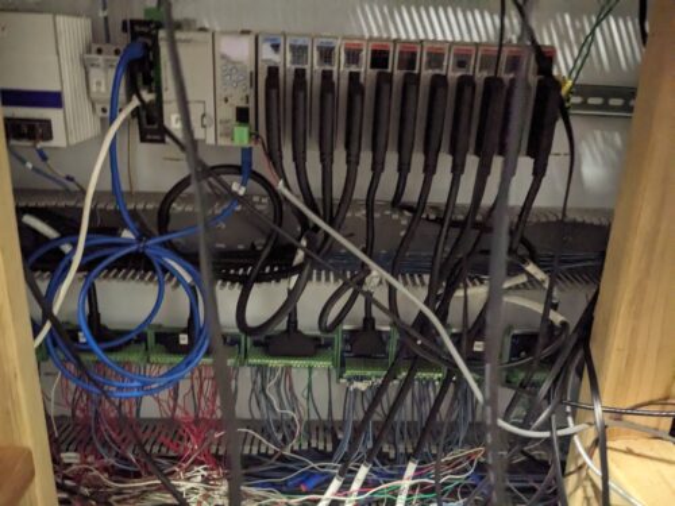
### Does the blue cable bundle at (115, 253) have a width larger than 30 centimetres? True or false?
False.

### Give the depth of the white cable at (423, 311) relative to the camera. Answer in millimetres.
1022 millimetres.

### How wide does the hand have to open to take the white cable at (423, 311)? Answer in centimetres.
0.8 centimetres.

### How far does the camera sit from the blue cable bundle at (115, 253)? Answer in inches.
41.3 inches.

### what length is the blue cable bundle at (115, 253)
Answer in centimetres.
41.3 centimetres.

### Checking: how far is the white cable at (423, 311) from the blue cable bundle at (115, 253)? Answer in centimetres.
35.9 centimetres.

